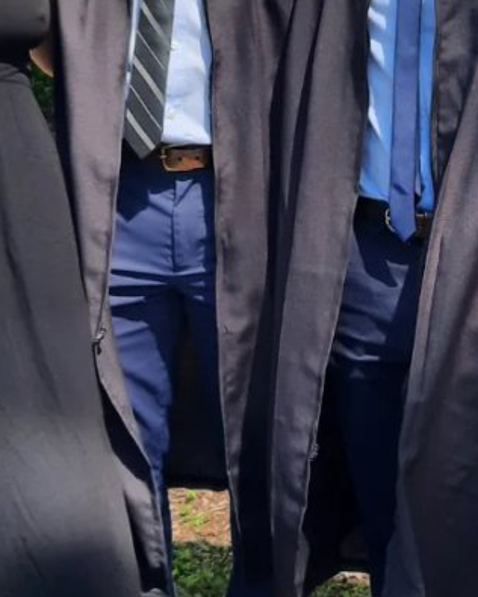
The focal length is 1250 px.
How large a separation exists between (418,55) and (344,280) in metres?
0.45

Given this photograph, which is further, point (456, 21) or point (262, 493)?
point (262, 493)

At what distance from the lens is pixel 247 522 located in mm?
2651

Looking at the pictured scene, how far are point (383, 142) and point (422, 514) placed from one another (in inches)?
27.2

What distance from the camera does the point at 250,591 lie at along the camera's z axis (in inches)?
109

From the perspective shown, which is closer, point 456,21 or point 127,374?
point 456,21

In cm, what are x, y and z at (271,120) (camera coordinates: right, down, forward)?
(6, -36, 249)

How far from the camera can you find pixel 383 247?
2.38m

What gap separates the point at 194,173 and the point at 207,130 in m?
0.09

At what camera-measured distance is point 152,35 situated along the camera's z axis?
97.1 inches

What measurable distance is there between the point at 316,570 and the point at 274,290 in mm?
619

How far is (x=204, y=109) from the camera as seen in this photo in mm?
2488

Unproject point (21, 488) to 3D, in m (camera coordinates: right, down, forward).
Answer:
(-0.39, 0.34, 2.37)

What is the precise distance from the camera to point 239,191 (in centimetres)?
248

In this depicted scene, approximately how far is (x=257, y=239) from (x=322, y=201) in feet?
0.68

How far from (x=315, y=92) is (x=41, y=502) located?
0.90m

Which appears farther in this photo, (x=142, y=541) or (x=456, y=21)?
(x=142, y=541)

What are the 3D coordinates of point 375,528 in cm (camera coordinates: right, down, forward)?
(28, 46, 259)

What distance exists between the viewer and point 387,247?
237 cm

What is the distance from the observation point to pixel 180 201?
2.53m

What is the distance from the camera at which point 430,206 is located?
2300 mm
